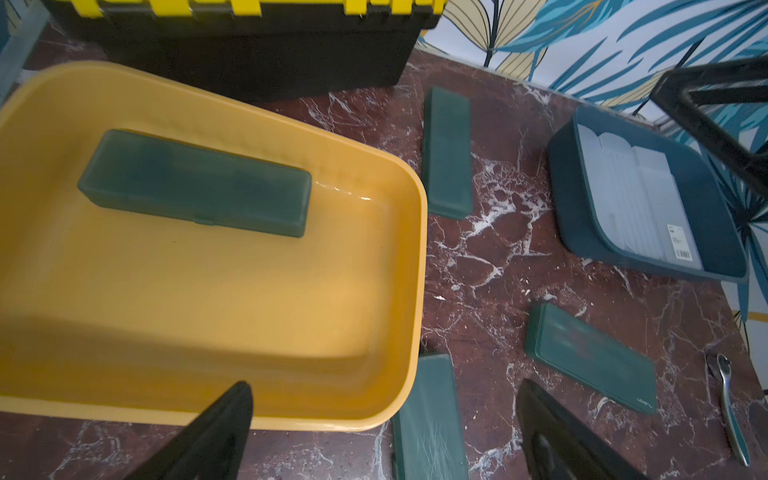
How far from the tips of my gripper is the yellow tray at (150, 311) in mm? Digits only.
264
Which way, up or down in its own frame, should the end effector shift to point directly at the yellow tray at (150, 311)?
down
